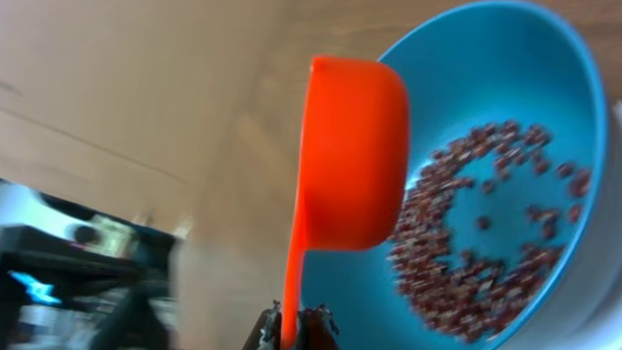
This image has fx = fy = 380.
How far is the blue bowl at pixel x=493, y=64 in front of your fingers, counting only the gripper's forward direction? 12.2 centimetres
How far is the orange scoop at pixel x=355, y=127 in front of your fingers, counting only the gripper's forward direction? 2.1 centimetres
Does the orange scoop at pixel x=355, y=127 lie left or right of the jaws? right
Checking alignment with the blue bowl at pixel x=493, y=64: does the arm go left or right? right
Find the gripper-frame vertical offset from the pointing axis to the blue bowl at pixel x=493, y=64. up 5.1 centimetres
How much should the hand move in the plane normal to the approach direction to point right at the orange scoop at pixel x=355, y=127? right 1.3 centimetres / up 4.6 centimetres
